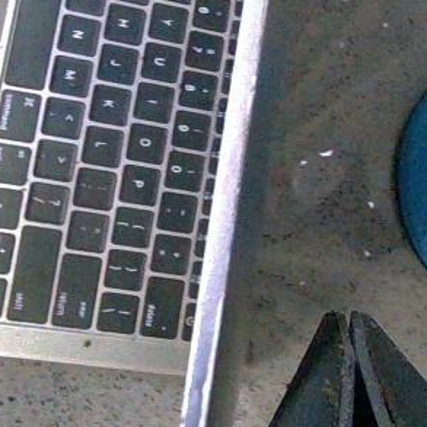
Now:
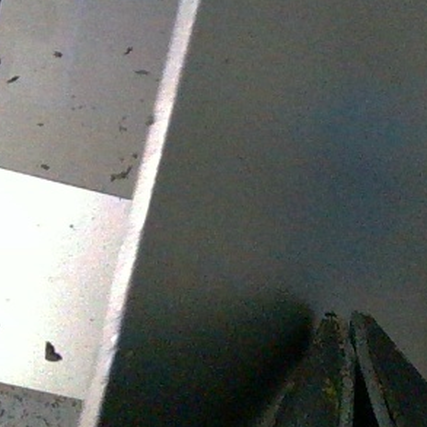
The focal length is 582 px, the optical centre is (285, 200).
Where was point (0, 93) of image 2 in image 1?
out of view
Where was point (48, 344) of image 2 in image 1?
out of view
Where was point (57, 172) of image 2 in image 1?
out of view
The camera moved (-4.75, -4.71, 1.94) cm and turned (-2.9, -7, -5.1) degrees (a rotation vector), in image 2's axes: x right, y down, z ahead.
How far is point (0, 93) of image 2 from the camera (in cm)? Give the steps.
In image 1: out of view, so can't triangulate
Depth by eye ~ 23.7 cm
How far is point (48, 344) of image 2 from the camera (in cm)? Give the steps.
In image 1: out of view, so can't triangulate
Depth by eye ~ 23.6 cm
